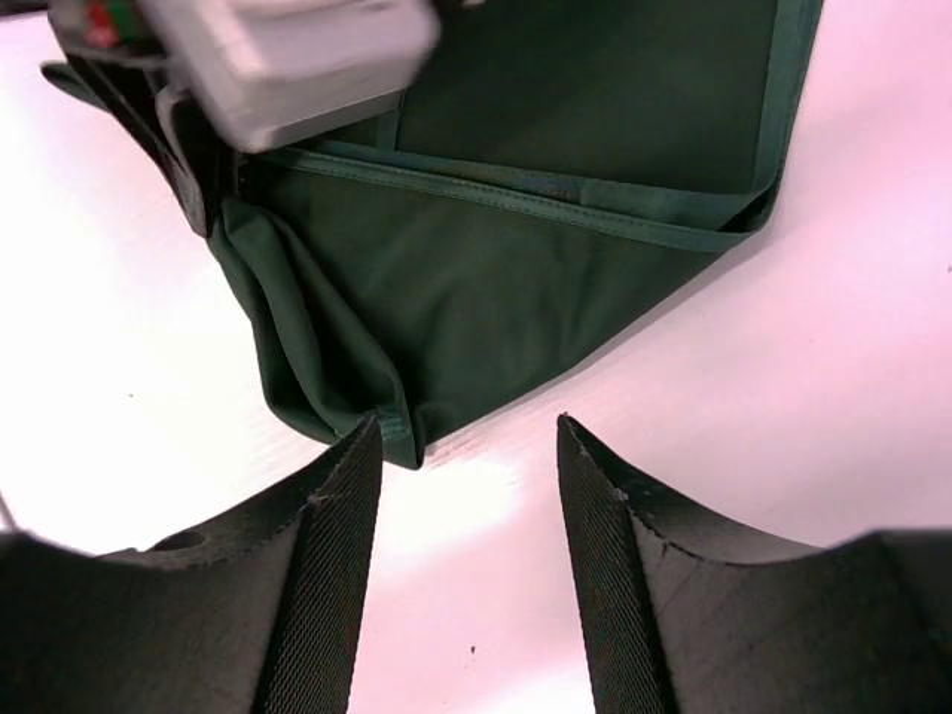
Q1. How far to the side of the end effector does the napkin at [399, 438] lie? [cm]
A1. left by 2.7

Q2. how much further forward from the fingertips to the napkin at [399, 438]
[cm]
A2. 4.4

